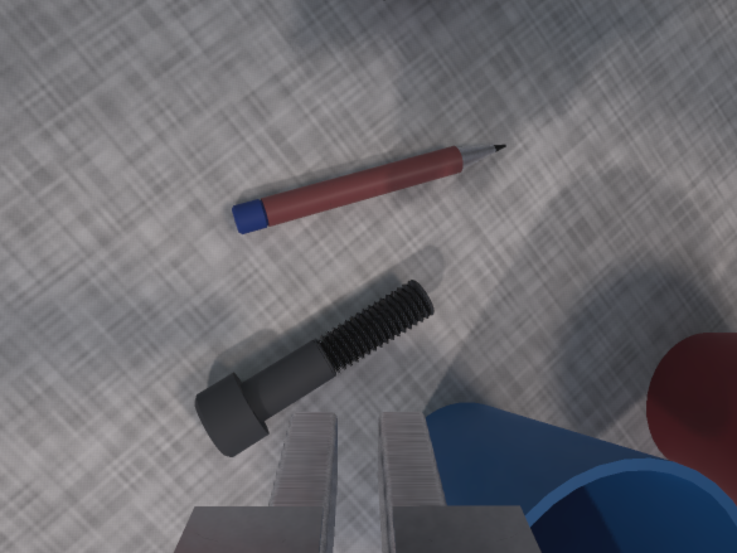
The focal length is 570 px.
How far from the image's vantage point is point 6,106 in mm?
185

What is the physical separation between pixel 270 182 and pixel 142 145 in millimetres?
45

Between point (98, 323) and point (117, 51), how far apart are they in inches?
3.69

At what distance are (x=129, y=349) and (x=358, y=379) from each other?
0.276 feet

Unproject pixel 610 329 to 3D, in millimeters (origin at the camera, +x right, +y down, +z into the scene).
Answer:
(105, 23, 248)

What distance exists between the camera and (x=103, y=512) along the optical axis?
19.9cm

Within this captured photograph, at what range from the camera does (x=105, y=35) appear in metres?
0.191

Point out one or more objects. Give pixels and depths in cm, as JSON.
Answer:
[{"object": "bolt", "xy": [304, 370], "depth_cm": 19.4}, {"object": "cup", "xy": [597, 510], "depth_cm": 20.0}, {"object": "pen", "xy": [357, 187], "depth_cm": 20.5}]

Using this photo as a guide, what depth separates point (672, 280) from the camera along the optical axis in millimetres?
254

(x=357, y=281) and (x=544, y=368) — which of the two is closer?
(x=357, y=281)

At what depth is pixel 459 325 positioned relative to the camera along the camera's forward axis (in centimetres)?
23.0

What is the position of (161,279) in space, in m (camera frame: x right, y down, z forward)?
(-0.073, 0.001, 0.200)

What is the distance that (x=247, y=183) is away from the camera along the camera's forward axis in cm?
20.6

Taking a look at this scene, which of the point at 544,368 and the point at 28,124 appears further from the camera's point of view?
the point at 544,368

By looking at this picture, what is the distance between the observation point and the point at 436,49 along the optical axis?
221 mm

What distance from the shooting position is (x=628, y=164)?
0.806 feet

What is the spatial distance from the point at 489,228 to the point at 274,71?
0.103 metres
